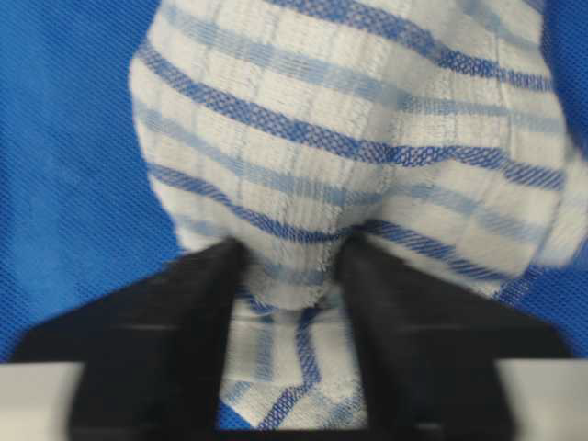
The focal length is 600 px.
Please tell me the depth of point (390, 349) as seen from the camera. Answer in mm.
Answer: 101
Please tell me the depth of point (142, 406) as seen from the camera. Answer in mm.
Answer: 79
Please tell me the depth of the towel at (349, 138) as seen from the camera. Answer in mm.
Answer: 122
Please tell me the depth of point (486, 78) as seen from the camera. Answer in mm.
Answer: 136
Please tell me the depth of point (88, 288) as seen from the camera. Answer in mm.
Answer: 181
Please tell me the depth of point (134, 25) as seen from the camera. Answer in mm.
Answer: 181
